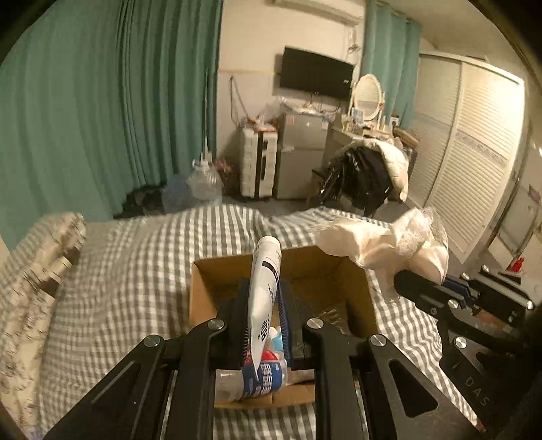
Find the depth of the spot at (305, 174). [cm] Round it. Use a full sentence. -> The camera is separated from the spot at (305, 174) by 179 cm.
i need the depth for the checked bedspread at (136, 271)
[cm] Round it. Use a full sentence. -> Looking through the camera, the checked bedspread at (136, 271) is about 29 cm away.
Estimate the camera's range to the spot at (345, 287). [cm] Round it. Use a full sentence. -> Along the camera's viewing axis, the spot at (345, 287) is 29 cm out.
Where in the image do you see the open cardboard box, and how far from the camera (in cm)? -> (203, 291), 27 cm
